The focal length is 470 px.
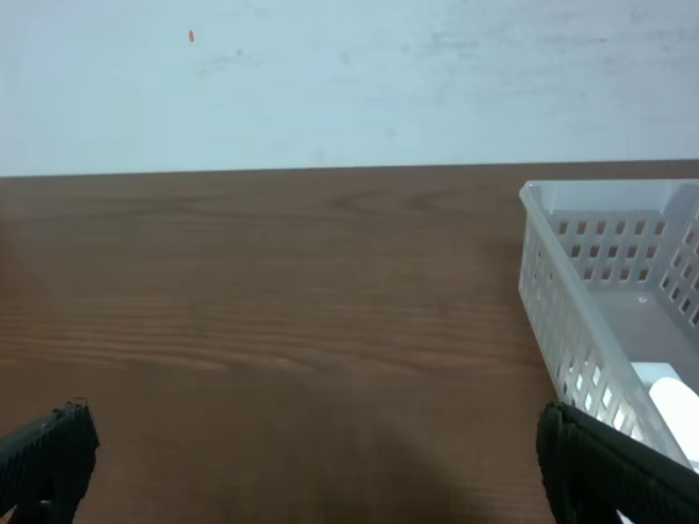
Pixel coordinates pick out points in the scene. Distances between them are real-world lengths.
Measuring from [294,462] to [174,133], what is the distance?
1.515 feet

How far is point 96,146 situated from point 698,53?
0.707 metres

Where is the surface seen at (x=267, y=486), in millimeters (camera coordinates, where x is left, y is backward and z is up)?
(45, -255, -123)

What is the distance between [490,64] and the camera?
533 millimetres

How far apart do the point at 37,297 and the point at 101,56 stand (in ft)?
1.003

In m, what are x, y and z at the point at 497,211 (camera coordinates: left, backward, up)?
(-0.153, -0.507, 0.052)

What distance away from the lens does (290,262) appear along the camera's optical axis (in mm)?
436

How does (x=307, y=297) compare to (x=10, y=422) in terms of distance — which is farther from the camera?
(x=307, y=297)

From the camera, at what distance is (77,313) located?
1.233 feet

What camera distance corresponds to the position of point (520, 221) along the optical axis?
1.607 ft

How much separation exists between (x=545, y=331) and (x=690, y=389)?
90mm

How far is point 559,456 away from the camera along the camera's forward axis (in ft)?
0.299

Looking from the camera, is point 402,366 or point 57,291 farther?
point 57,291

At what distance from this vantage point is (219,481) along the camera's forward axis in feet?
0.846

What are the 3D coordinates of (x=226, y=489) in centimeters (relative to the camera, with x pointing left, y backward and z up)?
(6.8, -25.4, -12.5)

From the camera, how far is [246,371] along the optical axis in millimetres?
325

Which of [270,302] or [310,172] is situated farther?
[310,172]

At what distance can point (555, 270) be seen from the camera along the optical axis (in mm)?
295

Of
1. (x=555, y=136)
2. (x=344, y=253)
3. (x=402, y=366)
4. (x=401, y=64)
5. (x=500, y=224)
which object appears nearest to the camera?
(x=402, y=366)

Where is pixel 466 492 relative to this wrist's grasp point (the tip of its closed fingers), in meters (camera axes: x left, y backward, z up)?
(-0.071, -0.161, -0.089)

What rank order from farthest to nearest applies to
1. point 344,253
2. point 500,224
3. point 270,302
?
1. point 500,224
2. point 344,253
3. point 270,302

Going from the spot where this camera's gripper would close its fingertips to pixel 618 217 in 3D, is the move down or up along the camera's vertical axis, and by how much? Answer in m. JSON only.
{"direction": "up", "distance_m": 0.066}

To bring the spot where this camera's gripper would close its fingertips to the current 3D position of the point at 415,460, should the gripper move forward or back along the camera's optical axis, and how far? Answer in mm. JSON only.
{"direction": "forward", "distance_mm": 175}

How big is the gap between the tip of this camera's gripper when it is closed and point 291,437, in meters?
0.202

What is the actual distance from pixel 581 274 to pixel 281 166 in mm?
374

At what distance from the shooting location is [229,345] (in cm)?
34.7

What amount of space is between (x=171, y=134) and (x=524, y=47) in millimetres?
425
